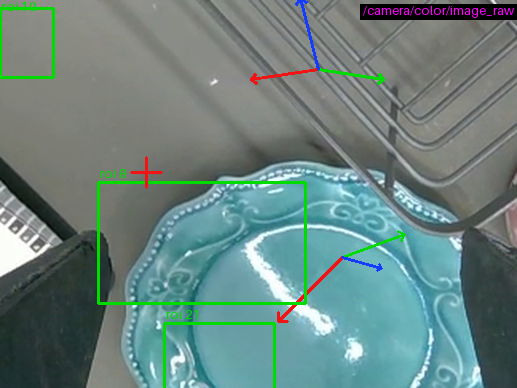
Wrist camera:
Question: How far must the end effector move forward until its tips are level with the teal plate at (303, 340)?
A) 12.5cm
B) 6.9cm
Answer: B) 6.9cm

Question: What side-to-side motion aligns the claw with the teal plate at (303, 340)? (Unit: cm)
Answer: Right 1.3cm

